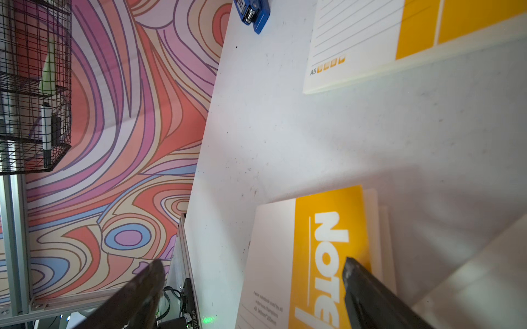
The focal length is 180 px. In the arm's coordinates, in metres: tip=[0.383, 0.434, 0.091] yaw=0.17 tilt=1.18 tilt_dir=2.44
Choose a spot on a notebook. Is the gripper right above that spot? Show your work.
Notebook: at (372, 38)
Where the gripper would land: (334, 260)
Gap right in the picture ≈ 0.051 m
Gap up in the picture ≈ 0.139 m
Picture right, in the arm's axes = (cos(yaw), sin(yaw)) = (cos(0.17), sin(0.17)) = (0.986, 0.169)
Picture up, in the arm's axes = (-sin(yaw), cos(yaw)) = (-0.169, 0.986)
Move = gap right · picture right + gap up · picture up = 0.051 · (0.986, 0.169) + 0.139 · (-0.169, 0.986) = (0.027, 0.146) m
Target = tip + move = (0.383, 0.434) + (0.027, 0.146) = (0.410, 0.580) m
Length of the move = √(0.027² + 0.146²) = 0.148 m
Lined up (within 0.02 m)? 0.148 ≥ 0.02, so no
